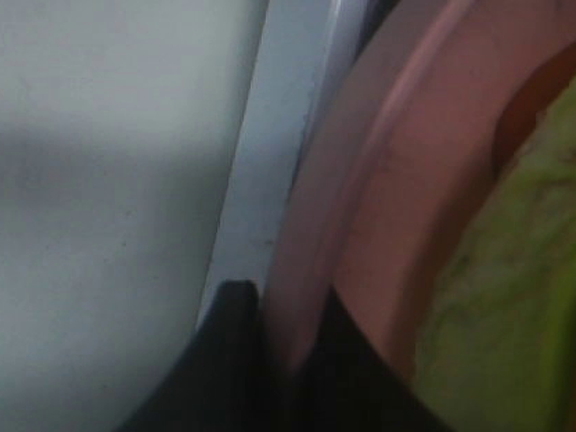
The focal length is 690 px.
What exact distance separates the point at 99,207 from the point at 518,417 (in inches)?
4.17

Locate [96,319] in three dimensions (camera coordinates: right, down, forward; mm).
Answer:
(-49, 26, 181)

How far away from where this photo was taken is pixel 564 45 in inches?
5.14

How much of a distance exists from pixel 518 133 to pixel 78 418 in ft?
0.43

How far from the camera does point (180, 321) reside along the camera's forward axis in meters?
0.19

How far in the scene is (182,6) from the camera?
6.70 inches

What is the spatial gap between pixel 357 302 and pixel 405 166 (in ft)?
0.09

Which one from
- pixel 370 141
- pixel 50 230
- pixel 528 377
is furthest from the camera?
pixel 50 230

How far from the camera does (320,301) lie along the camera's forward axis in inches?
3.79

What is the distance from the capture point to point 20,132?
0.523 feet

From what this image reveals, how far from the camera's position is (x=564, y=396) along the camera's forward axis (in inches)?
4.88

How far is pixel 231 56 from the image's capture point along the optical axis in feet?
0.59

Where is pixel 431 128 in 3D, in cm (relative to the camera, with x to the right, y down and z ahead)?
(2.6, -1.6, 12.5)

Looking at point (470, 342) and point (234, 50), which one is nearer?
point (470, 342)

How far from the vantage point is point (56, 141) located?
0.538 ft

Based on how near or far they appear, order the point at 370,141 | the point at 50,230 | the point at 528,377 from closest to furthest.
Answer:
1. the point at 370,141
2. the point at 528,377
3. the point at 50,230

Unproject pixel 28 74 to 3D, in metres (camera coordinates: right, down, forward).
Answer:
(-0.060, -0.033, 0.157)

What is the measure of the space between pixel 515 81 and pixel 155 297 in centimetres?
10.8

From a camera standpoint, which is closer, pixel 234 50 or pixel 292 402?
pixel 292 402

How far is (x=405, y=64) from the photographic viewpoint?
91mm

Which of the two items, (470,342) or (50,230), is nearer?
(470,342)

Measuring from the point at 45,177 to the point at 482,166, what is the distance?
3.97 inches
